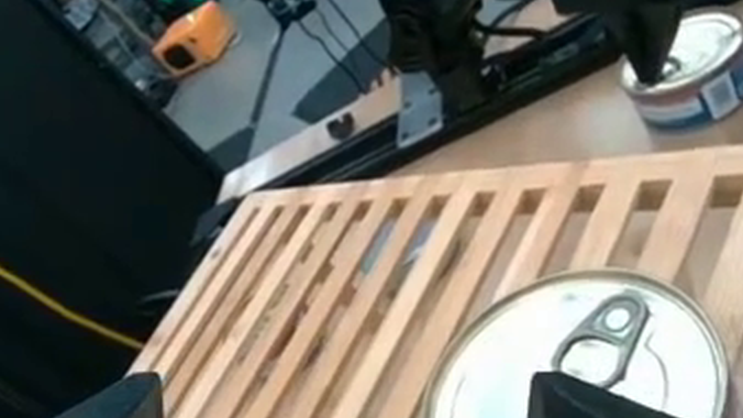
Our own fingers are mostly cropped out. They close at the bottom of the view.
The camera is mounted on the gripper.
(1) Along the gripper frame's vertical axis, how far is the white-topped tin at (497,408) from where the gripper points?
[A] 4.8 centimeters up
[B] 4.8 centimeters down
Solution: B
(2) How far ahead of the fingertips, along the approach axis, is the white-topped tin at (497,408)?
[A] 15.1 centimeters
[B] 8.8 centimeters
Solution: B
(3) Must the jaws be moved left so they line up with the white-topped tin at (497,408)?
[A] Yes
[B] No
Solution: B
